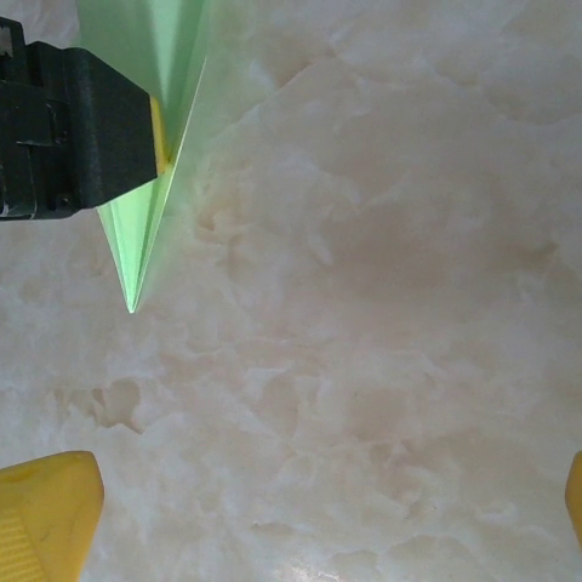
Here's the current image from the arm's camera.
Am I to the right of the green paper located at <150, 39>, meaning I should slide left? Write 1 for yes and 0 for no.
1
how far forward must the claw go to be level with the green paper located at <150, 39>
8.5 inches ahead.
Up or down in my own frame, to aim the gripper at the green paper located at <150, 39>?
Move the gripper up.
